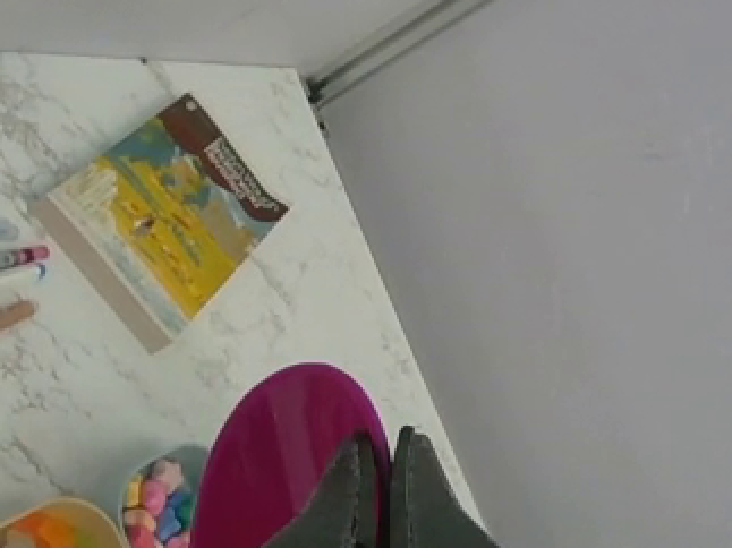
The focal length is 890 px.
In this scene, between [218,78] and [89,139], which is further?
[218,78]

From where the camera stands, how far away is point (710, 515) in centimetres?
82.9

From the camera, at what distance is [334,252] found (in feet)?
2.80

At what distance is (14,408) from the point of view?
539 mm

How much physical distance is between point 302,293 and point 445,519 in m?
0.70

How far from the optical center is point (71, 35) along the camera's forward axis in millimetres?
655

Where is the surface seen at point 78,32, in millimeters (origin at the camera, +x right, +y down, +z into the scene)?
(-205, -172, 654)

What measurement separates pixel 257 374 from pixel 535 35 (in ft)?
1.37

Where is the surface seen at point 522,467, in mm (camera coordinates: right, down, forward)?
(166, 206, 926)

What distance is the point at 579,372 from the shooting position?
879mm

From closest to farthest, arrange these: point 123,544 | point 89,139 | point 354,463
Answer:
point 354,463
point 123,544
point 89,139

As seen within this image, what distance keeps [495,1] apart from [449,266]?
0.26 metres

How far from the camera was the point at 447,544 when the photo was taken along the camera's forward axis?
93 millimetres

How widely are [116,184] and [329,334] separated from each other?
0.816 feet

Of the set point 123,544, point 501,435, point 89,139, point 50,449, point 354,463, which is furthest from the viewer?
point 501,435

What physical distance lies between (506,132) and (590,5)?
139mm

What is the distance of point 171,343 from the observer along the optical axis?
24.59 inches

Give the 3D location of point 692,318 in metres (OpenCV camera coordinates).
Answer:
(0.303, 0.041, 0.813)

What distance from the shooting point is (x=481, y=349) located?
3.058 ft

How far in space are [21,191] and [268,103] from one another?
0.31m

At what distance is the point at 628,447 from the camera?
2.831 feet

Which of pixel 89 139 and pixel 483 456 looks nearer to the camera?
pixel 89 139

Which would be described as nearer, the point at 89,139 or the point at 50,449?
the point at 50,449
